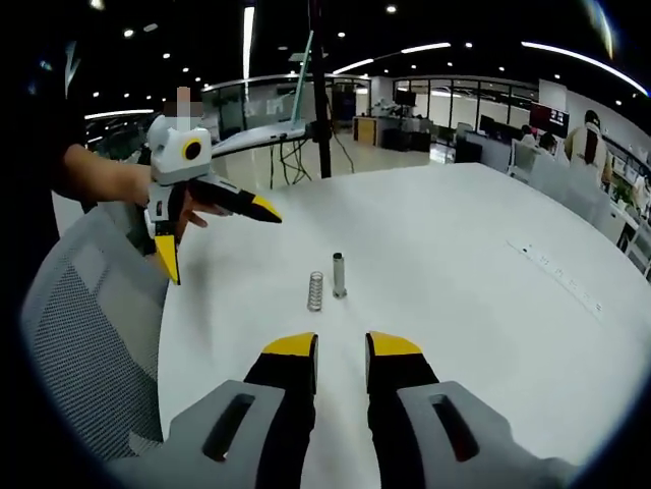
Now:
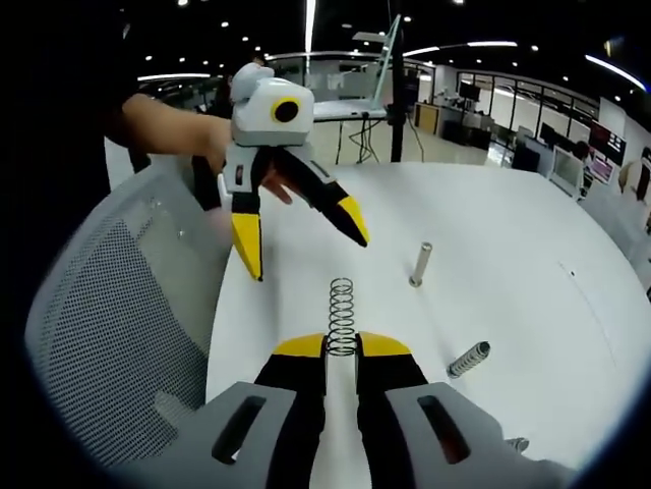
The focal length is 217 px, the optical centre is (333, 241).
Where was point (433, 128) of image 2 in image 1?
[373, 140]
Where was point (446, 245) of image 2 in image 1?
[374, 249]
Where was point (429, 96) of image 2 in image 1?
[367, 108]
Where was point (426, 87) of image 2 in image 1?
[363, 100]
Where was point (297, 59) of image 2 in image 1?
[236, 87]
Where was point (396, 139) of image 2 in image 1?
[323, 155]
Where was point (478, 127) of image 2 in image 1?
[417, 131]
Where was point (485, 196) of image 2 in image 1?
[419, 194]
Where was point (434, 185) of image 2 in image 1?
[364, 193]
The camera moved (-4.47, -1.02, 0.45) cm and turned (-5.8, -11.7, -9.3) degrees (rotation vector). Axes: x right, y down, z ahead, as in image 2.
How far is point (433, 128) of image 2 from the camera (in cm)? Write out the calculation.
Same point in image 1: (373, 140)
Lens distortion: too large to triangulate
Estimated depth ≈ 404.0 cm
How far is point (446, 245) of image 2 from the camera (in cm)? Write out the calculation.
Same point in image 1: (374, 249)
Lens distortion: too large to triangulate
Estimated depth ≈ 29.4 cm
